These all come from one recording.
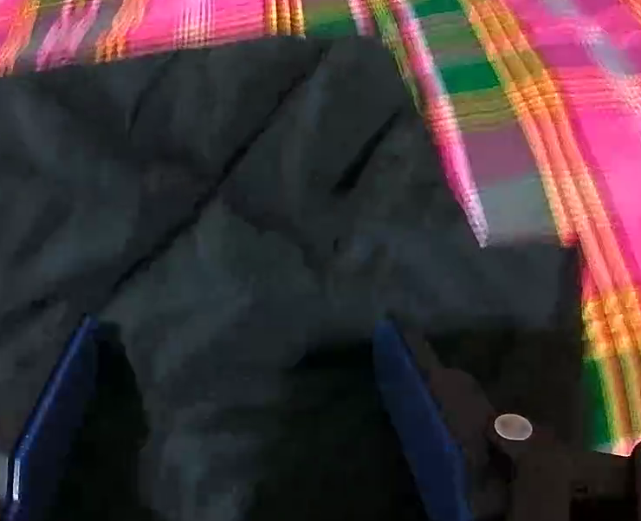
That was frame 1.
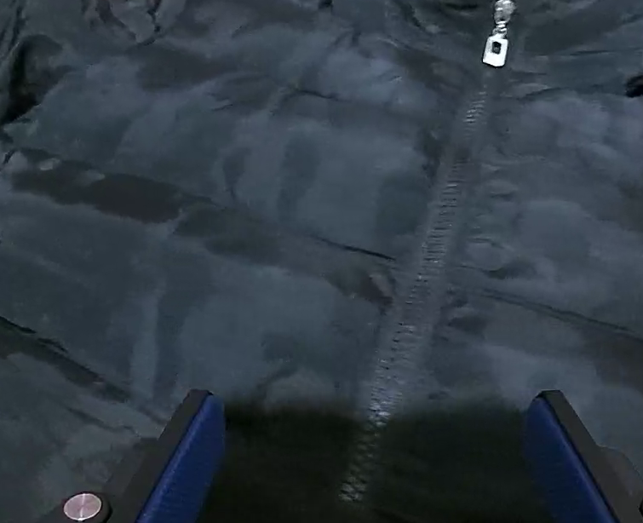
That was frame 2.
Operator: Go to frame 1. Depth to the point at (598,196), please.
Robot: 9 inches
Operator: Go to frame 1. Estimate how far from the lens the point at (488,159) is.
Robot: 10 inches
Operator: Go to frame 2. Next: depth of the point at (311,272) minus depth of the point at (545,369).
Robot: 1 inch
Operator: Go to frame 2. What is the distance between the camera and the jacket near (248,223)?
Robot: 7 inches
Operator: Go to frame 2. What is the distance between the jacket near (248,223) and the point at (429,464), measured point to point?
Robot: 4 inches
